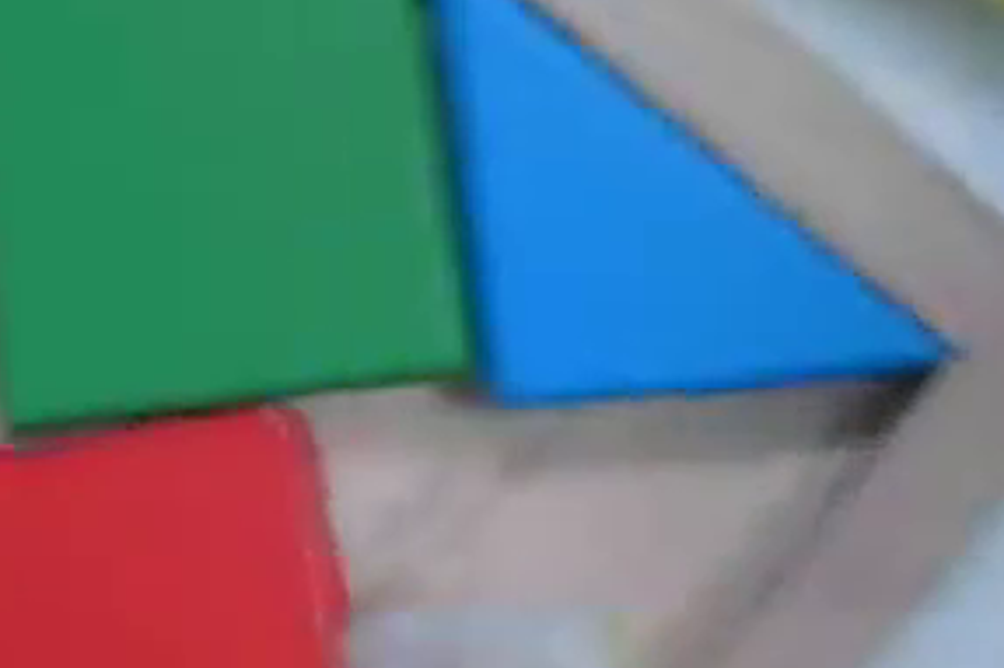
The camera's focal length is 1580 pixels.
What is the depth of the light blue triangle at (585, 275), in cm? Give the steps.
True size ≈ 2.4 cm
Endpoints: (490, 393), (696, 140)
Size in the image = √((696 − 490)² + (393 − 140)²) = 326 px
Distance from the camera = focal length × true size / size in the image = 1580 × 2.4 / 326 = 11.6 cm
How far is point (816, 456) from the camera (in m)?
0.125
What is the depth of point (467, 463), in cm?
12.6
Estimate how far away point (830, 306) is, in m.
0.118
